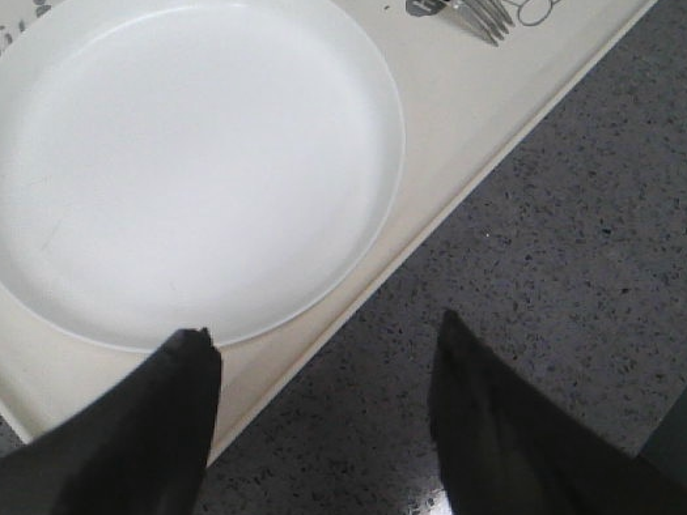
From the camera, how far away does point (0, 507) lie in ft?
0.216

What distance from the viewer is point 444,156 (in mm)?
283

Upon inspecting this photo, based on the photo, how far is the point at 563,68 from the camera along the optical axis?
0.300m

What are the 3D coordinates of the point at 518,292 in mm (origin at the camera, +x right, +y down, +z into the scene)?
(71, 14, 264)

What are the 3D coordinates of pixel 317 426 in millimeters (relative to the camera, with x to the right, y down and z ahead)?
(-10, 64, 244)

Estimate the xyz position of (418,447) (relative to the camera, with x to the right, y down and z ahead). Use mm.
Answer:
(27, 70, 242)

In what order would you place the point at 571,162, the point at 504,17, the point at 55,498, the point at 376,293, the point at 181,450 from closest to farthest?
the point at 55,498 < the point at 181,450 < the point at 376,293 < the point at 571,162 < the point at 504,17

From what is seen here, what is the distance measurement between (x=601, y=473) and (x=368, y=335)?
0.598 ft

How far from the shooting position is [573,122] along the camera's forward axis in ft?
0.958

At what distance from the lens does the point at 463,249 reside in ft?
0.886

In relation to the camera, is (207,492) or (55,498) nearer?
(55,498)

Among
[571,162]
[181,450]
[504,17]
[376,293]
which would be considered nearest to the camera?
[181,450]

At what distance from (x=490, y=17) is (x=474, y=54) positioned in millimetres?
23

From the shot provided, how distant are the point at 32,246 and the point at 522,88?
0.225 meters

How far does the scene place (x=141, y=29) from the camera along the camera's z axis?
0.302 metres

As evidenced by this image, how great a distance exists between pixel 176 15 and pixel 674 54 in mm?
237

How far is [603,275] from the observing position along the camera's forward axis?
0.267m

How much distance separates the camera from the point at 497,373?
10.1 centimetres

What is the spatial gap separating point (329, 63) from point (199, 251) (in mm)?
106

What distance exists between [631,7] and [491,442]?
289 millimetres

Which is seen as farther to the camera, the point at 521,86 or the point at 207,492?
the point at 521,86

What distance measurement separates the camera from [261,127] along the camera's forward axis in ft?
0.936
